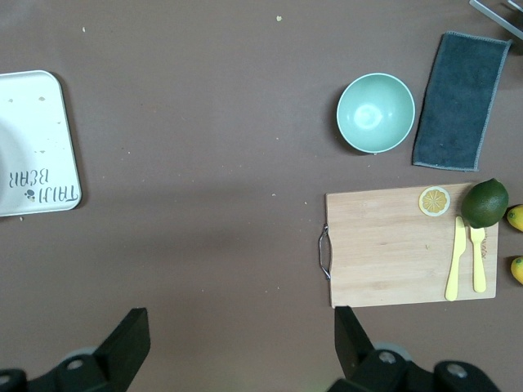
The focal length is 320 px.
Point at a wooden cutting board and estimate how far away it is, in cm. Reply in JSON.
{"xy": [391, 256], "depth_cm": 62.0}
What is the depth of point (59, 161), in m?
0.612
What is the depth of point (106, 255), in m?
0.644
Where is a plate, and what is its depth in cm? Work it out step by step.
Pixel: (38, 175)
Edge pixels: (27, 71), (41, 211)
Size in pixels = sqrt((41 - 27)**2 + (211 - 71)**2) = 141 px
Real size ~ 26.9 cm
Distance from the camera = focal length * real size / size in pixels = 320 * 26.9 / 141 = 61.0 cm
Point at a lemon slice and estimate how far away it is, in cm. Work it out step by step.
Pixel: (435, 199)
Edge pixels: (418, 201), (449, 201)
Size in pixels = 449 - 418 = 31 px
Real size ~ 5.9 cm
Distance from the camera = focal length * real size / size in pixels = 320 * 5.9 / 31 = 60.9 cm
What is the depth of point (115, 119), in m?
0.601
